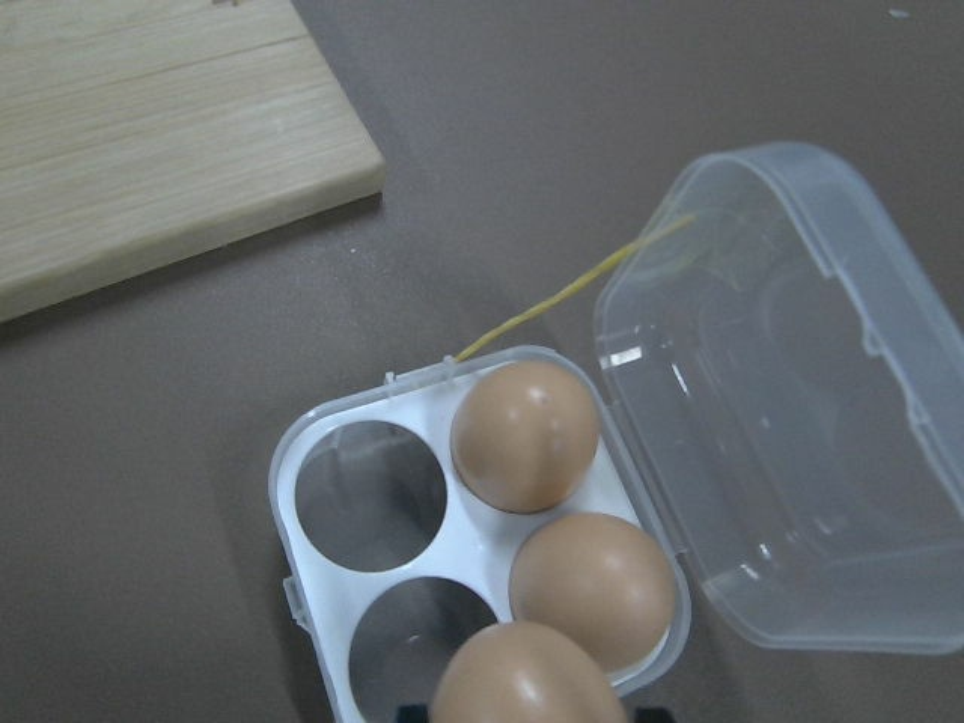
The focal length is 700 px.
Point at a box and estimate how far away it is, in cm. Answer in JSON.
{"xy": [780, 350], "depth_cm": 18.1}
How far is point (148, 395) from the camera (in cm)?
22.2
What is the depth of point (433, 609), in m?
0.212
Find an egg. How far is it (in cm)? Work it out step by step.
Pixel: (527, 420)
Edge pixels: (482, 499), (568, 370)
Apparent span = √((568 − 482)² + (499 − 370)²) = 155 px
Actual span ≈ 4.4 cm
Depth = focal length × actual span / apparent span = 700 × 4.4 / 155 = 19.9 cm
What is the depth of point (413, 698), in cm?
20.3
